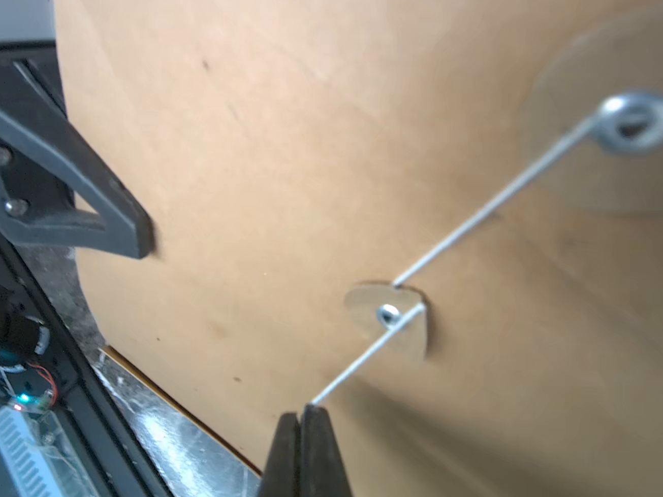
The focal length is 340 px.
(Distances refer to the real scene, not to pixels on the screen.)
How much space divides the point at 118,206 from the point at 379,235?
0.289ft

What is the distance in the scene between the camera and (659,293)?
5.5 centimetres

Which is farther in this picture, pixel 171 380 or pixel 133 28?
pixel 171 380

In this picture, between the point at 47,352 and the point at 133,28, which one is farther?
the point at 47,352

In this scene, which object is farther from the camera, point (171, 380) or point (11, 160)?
point (171, 380)

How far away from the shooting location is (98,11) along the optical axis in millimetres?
75

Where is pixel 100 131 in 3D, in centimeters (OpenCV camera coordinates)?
(-7.5, -3.5, 10.3)

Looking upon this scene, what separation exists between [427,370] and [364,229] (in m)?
0.04

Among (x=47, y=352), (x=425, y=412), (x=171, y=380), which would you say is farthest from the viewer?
(x=47, y=352)

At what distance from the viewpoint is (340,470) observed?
0.07 meters

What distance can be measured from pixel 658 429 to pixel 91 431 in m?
0.54

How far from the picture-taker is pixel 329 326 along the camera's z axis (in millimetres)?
95

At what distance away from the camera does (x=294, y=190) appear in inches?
2.96

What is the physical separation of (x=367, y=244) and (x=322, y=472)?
45 mm

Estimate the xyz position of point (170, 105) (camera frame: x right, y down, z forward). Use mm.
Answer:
(-40, -33, 80)

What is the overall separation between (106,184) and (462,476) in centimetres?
13.7

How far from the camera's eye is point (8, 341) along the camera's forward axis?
399mm

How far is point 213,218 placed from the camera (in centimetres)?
9.5

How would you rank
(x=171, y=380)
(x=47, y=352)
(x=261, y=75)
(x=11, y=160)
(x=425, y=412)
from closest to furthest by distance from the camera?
(x=261, y=75) < (x=425, y=412) < (x=11, y=160) < (x=171, y=380) < (x=47, y=352)

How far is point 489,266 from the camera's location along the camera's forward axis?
6.4 cm

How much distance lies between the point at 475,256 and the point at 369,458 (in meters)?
0.09

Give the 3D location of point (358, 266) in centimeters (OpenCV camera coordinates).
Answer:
(0.6, 0.4, 7.9)

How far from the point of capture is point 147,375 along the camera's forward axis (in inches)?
7.98
